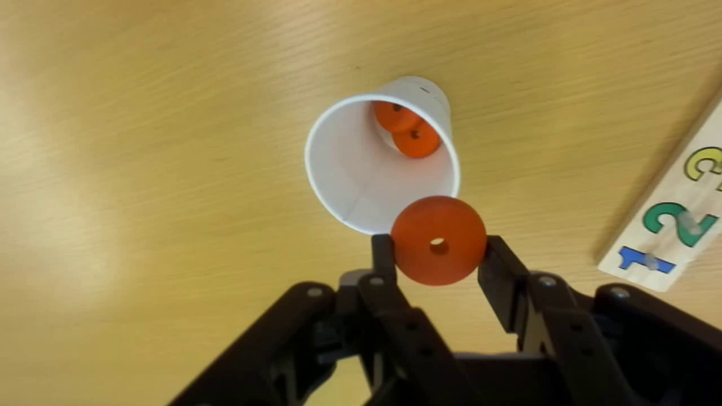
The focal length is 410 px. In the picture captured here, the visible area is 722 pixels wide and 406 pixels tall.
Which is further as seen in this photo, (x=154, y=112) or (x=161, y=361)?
(x=161, y=361)

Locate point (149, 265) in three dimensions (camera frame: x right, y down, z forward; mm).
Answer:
(-262, 74, 509)

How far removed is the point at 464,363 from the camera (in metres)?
0.094

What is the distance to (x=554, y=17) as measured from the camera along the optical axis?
0.877 feet

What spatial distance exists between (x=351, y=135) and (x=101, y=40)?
0.262 meters

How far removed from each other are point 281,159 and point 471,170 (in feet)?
0.558

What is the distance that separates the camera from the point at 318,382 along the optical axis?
0.380ft

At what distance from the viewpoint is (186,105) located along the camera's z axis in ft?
1.248

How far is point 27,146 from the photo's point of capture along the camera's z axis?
1.527ft

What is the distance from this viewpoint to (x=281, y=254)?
0.439 meters

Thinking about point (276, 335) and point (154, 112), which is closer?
point (276, 335)

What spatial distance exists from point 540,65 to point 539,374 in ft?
0.814

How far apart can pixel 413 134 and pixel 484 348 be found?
24.5 cm

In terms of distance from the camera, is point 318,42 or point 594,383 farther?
point 318,42

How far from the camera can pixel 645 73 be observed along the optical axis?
0.268m

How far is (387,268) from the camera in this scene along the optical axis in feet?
0.444

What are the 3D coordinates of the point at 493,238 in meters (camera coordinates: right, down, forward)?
(0.051, 0.013, 0.160)
